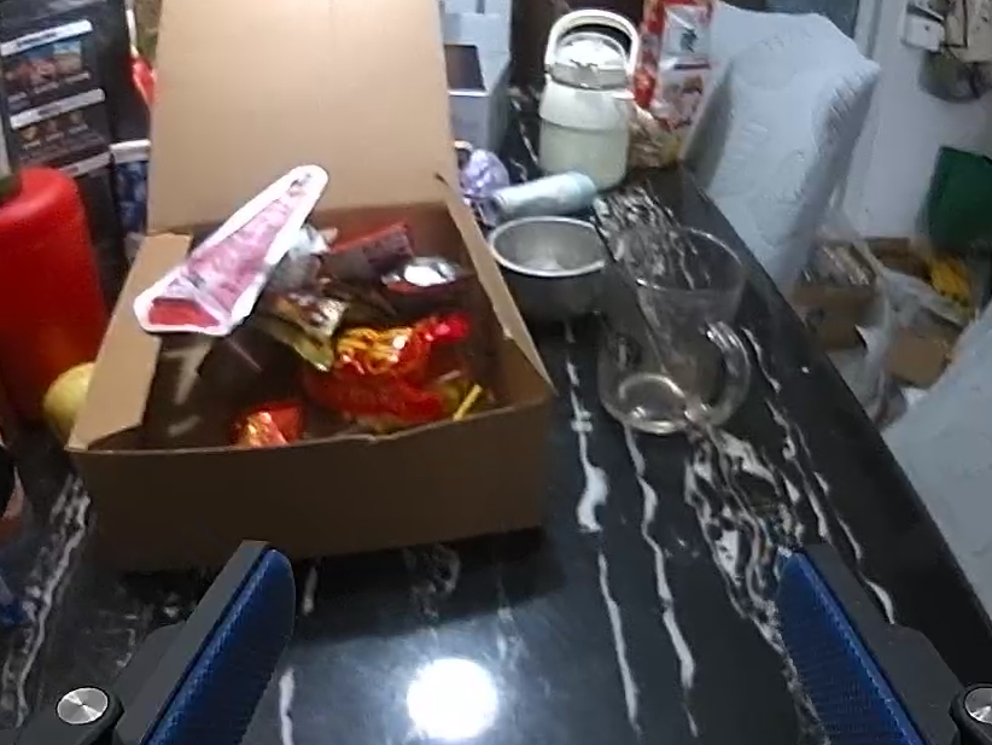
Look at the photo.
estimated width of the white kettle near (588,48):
9.4 centimeters
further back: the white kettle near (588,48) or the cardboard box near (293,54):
the white kettle
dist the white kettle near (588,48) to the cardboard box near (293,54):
33.3 centimeters
